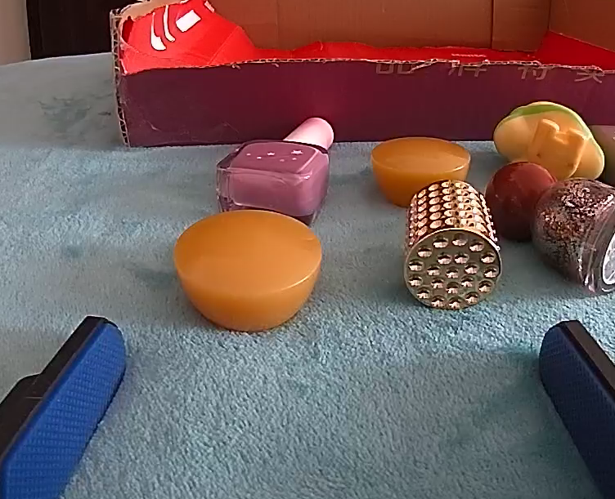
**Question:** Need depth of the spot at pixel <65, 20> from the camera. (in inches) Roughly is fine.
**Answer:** Estimated at 44 inches.

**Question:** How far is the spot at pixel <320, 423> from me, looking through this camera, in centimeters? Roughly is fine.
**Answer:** It's about 10 centimeters away.

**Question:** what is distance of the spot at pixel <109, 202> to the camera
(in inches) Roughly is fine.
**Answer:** Depth: 7 inches.

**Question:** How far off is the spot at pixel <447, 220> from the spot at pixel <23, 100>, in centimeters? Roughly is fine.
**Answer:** 34 centimeters

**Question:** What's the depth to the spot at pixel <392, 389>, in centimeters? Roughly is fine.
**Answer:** It's about 11 centimeters away.

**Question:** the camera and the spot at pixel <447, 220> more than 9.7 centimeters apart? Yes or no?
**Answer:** yes

